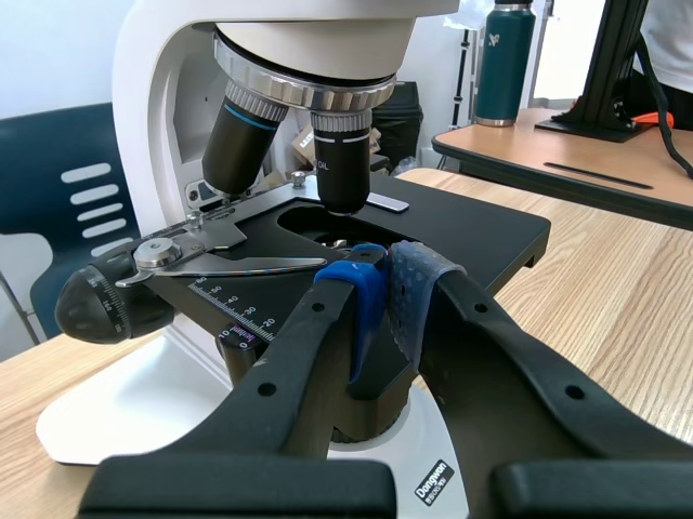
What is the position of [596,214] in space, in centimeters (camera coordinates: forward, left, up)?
(58.8, -34.3, 7.3)

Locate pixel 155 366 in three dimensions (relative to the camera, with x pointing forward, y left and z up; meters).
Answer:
(0.281, 0.129, -0.066)

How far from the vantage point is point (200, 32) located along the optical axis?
0.160 metres

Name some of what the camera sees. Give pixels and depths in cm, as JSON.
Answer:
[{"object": "black stage", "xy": [466, 233], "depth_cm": 18.6}, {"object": "metal slide clip", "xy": [233, 263], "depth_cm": 16.6}]

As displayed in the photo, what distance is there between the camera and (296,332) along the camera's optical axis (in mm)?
85

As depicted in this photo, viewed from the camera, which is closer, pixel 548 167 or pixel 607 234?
pixel 607 234

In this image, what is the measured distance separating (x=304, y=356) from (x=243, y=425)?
18 mm

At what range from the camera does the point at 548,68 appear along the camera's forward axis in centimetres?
299.8

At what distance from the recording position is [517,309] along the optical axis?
1.373 feet

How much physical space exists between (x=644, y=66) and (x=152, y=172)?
3.459 feet

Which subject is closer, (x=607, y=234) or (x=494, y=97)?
(x=607, y=234)

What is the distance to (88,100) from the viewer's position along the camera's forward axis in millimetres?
1080

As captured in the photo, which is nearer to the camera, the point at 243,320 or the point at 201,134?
the point at 243,320

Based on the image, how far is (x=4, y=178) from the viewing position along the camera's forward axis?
0.931 metres

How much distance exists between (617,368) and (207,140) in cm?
36.0

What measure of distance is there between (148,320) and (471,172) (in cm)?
71.8

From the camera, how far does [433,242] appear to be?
0.180 metres

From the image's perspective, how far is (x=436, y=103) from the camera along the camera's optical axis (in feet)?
7.700
